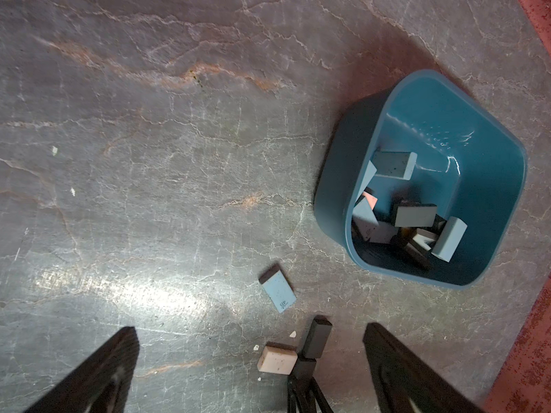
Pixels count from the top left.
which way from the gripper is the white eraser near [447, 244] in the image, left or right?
right
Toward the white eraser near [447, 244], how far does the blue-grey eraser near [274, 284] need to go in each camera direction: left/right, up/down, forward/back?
right by 0.194m, up by 0.038m, forward by 0.014m
